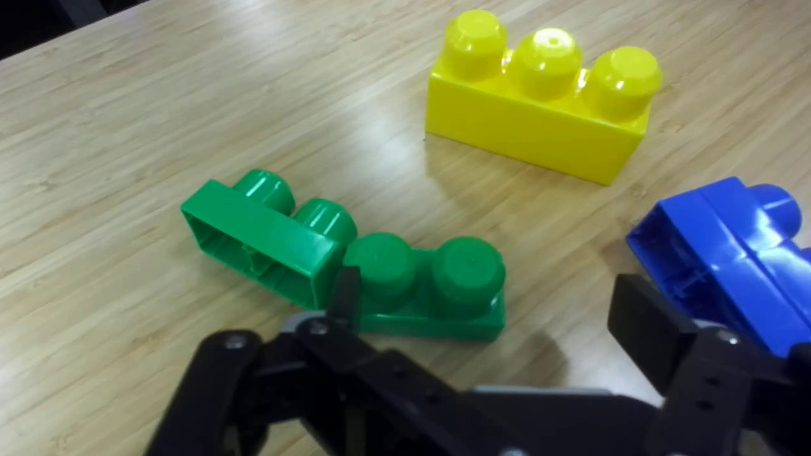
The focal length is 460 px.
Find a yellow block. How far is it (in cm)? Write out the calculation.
Position in the image: (535, 123)
Endpoints: (435, 62), (647, 123)
Apparent span = sqrt((647 - 435)^2 + (123 - 62)^2) = 221 px
Real span ≈ 9.3 cm
Depth = focal length * real span / apparent span = 460 * 9.3 / 221 = 19.4 cm
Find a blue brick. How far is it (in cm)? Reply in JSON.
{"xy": [734, 259], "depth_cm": 16.7}
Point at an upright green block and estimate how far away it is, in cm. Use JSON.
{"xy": [437, 320], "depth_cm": 16.8}
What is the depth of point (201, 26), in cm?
27.7
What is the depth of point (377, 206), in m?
0.214
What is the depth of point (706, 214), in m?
0.176
